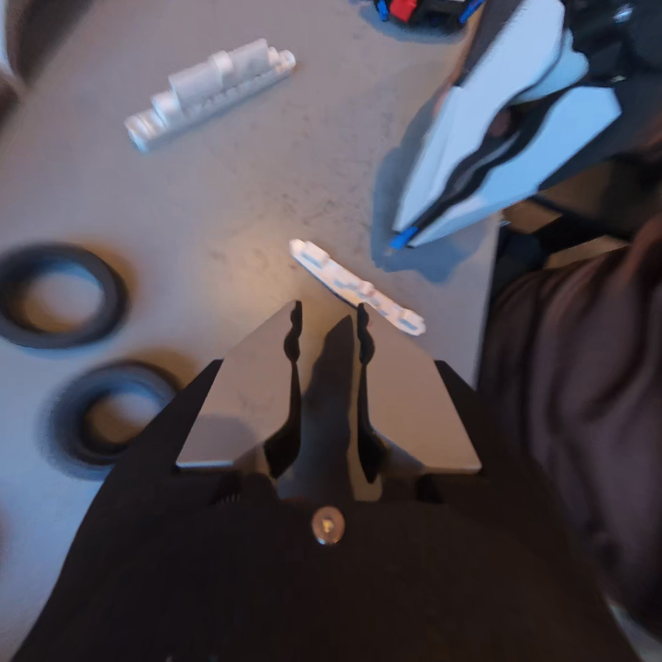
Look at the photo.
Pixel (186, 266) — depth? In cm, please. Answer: The camera is 13.6 centimeters from pixel (186, 266).
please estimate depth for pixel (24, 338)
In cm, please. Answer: Estimated at 10.0 centimeters.
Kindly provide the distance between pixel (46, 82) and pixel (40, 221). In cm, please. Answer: It's about 6.4 centimeters.
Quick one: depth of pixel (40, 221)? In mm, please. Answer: Close to 117 millimeters.
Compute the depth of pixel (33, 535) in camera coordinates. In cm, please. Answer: Its depth is about 10.6 centimeters.
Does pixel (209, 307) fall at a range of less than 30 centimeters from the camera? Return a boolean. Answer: True
